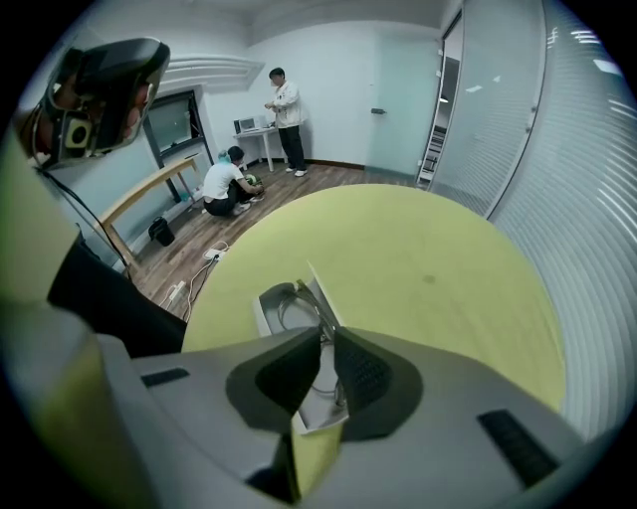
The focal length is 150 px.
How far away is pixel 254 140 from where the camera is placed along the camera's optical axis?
2.57 m

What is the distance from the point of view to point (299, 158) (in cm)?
211.2

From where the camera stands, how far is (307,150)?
8.157 feet

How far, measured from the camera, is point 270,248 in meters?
0.27

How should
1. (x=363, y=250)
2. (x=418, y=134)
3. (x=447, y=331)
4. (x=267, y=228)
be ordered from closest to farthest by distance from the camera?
1. (x=447, y=331)
2. (x=363, y=250)
3. (x=267, y=228)
4. (x=418, y=134)

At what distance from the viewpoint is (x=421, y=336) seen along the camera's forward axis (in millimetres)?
157

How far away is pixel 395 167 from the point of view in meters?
2.11

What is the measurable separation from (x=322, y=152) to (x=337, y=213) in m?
2.69

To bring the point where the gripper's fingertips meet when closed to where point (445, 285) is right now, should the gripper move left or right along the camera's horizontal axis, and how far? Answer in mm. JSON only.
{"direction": "right", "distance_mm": 209}

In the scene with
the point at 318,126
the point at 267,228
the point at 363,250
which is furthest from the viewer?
the point at 318,126

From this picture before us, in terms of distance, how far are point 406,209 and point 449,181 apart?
108.6 centimetres

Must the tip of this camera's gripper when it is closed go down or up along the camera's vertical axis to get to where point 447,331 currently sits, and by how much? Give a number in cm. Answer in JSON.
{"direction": "down", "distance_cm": 5.6}

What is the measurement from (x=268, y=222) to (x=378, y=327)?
295 millimetres

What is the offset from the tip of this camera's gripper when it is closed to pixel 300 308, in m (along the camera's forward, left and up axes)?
(0.077, 0.020, -0.020)

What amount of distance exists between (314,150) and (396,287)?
2.96m

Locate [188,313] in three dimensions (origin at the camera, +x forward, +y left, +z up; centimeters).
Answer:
(84.0, 96.8, -45.2)

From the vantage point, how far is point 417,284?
0.676 ft

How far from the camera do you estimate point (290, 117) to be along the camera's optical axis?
171.0cm

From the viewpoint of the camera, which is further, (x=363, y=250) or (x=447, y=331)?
(x=363, y=250)

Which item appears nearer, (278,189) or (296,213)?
(296,213)

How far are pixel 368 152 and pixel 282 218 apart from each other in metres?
2.50

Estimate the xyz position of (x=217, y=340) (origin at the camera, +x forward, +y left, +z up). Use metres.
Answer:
(0.163, 0.141, -0.121)

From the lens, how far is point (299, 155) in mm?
2080

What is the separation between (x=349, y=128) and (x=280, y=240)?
259.6cm

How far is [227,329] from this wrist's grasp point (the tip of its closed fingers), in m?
0.15

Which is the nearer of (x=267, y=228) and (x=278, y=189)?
(x=267, y=228)

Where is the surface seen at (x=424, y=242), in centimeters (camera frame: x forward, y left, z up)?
(26.4, -20.6, 2.0)
